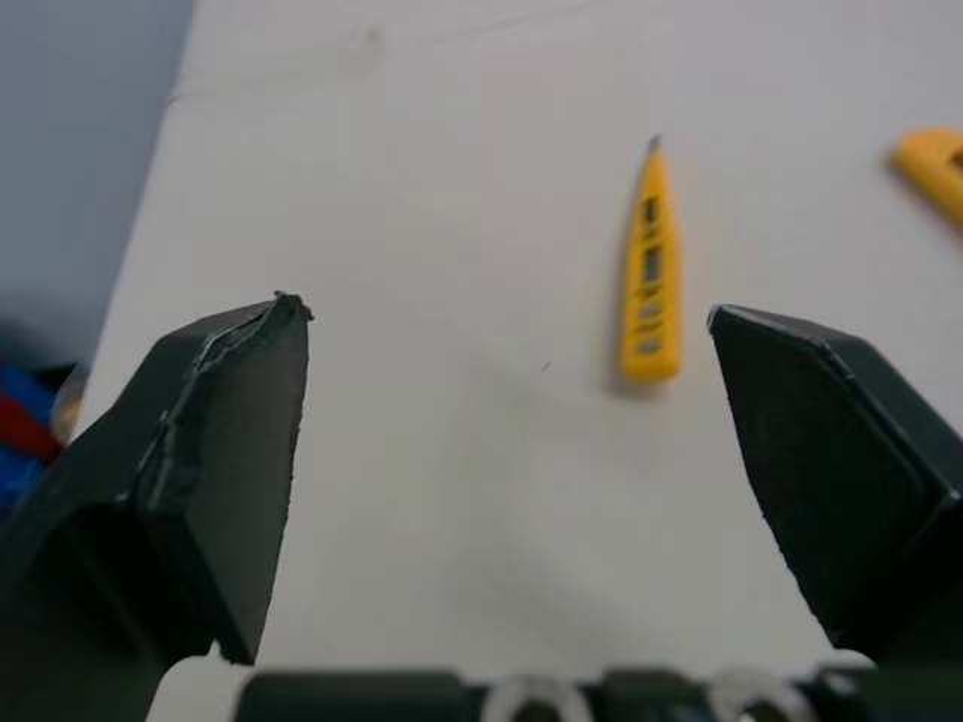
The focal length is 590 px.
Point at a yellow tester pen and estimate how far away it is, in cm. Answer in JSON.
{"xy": [650, 352], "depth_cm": 19.3}
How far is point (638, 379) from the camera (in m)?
0.19
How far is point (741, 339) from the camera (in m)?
0.09
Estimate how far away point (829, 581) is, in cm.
6.9
